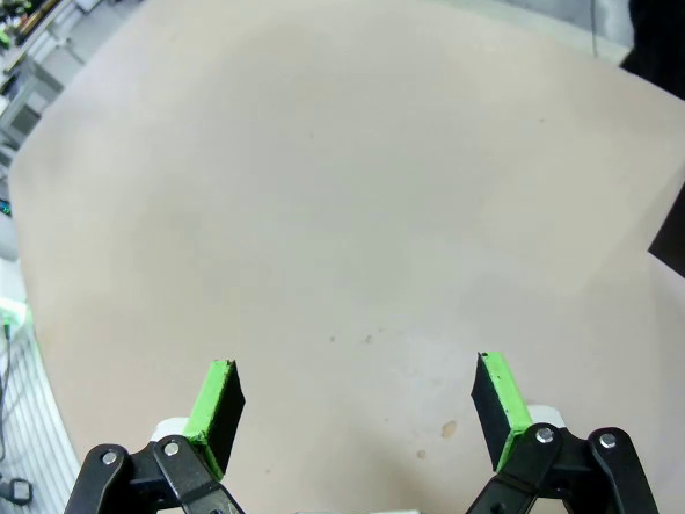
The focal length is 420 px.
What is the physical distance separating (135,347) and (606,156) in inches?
16.90

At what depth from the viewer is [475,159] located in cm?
30.0

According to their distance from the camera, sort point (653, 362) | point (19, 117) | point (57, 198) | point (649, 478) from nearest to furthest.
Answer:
point (649, 478) < point (653, 362) < point (57, 198) < point (19, 117)

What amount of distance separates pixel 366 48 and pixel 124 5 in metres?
4.630

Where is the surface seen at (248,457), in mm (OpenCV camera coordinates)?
(-67, 144, 275)

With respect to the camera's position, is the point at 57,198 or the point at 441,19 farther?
the point at 57,198

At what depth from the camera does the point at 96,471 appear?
3.00 inches

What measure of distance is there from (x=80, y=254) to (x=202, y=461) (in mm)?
470

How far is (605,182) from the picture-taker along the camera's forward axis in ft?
0.835

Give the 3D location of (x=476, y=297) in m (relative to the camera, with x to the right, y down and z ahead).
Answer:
(0.087, 0.026, 0.262)

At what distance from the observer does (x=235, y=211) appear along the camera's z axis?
370mm

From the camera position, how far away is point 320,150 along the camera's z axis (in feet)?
1.181

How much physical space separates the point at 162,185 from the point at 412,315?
0.312m

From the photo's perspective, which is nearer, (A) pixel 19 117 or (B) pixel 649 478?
(B) pixel 649 478

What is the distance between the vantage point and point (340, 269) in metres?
0.307

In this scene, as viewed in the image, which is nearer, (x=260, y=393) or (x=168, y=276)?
(x=260, y=393)

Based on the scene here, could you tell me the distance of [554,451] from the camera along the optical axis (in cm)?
8.2

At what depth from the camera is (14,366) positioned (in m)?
0.658

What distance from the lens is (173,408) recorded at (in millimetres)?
314

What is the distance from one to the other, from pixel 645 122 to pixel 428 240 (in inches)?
7.97

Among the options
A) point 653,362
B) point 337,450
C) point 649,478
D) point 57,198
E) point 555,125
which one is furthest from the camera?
point 57,198

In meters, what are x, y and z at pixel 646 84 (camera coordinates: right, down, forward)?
(0.255, -0.144, 0.267)

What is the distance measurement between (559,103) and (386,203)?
16.4 cm
